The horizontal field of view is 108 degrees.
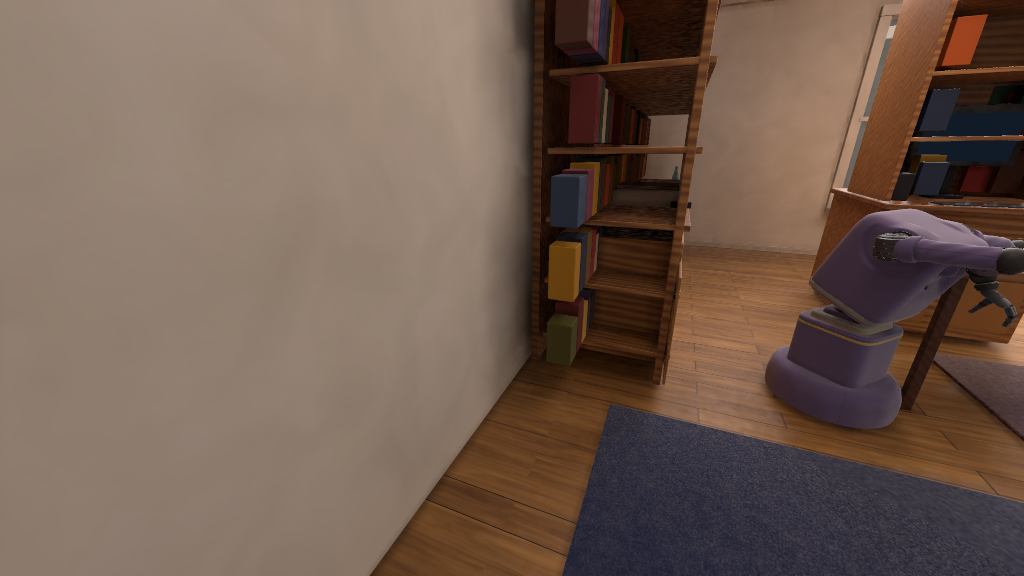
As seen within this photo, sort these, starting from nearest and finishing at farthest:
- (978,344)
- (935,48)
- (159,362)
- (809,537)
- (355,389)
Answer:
(159,362) → (355,389) → (809,537) → (935,48) → (978,344)

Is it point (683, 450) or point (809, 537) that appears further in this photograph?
point (683, 450)

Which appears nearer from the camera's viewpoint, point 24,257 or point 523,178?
point 24,257

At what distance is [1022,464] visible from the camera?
1659 millimetres

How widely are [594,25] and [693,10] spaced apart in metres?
0.95

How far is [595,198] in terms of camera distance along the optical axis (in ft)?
6.49

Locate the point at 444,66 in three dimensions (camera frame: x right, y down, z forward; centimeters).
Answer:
(-22.7, -74.5, 126.1)

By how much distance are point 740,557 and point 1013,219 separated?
2930mm

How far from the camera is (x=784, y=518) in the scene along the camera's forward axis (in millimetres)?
1403

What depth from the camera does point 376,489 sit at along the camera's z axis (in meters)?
1.22

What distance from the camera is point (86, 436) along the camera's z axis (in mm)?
566

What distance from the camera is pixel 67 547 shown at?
22.17 inches

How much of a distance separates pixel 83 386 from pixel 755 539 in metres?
1.84

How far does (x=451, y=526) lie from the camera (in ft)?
4.62

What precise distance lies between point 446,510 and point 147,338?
121.3cm

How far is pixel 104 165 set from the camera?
0.55 metres

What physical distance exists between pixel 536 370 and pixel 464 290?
3.339 feet

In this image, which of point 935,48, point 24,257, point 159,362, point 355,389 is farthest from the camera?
point 935,48

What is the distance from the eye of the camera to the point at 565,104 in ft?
7.36

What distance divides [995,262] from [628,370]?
5.114ft

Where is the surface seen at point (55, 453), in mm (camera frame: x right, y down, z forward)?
(-656, 238, 539)

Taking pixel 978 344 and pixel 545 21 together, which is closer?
pixel 545 21

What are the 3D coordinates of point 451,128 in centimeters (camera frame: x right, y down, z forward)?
(-21.7, -57.3, 134.6)
